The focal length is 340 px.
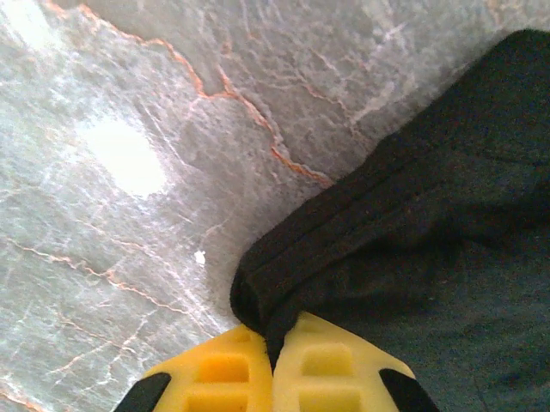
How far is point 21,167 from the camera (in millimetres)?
76

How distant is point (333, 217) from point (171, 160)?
0.038 meters

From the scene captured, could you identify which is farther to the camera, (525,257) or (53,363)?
(53,363)

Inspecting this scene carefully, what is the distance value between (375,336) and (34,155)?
9.3cm

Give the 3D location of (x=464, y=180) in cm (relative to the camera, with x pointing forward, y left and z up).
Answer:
(7.0, -4.0, 0.5)

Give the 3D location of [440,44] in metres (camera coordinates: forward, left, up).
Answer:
(0.064, -0.032, 0.031)

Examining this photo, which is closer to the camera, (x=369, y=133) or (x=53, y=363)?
(x=369, y=133)

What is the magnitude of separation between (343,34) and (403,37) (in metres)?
0.011

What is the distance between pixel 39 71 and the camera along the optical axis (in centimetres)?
6.7

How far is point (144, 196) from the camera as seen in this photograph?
0.259 feet

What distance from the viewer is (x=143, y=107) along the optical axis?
70 millimetres

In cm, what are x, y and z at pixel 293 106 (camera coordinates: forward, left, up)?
(7.0, -0.5, 2.1)

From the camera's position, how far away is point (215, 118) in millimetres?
71

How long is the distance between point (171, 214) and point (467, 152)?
0.066 meters

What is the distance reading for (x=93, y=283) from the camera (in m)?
0.091

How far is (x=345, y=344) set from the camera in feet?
0.222

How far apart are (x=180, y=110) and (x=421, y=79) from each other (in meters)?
0.049

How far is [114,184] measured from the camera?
3.06 inches

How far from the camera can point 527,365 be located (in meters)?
0.101

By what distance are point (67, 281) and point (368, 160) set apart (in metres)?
0.084

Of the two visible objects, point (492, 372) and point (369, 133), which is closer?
point (369, 133)
